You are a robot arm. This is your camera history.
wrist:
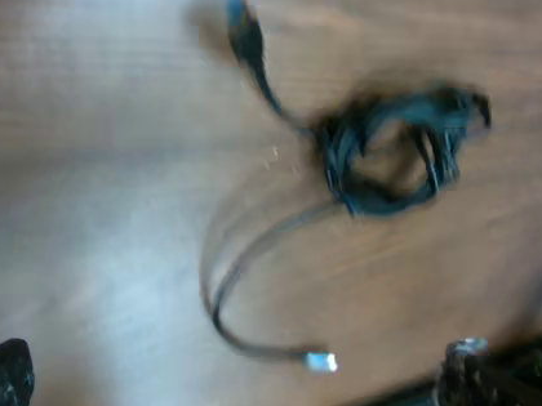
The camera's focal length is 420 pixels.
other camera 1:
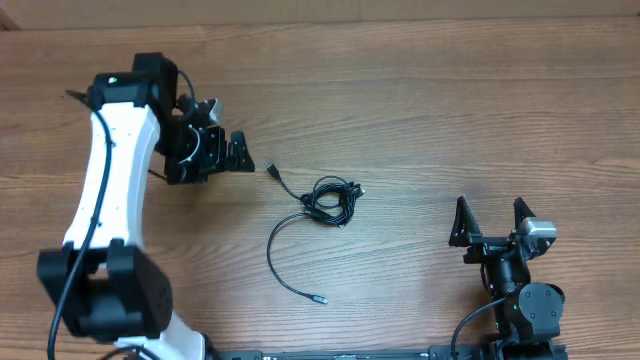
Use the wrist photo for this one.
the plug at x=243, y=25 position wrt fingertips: right 1 millimeter, then up 67 millimeters, then forward 161 millimeters
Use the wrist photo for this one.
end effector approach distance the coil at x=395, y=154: 228 millimeters
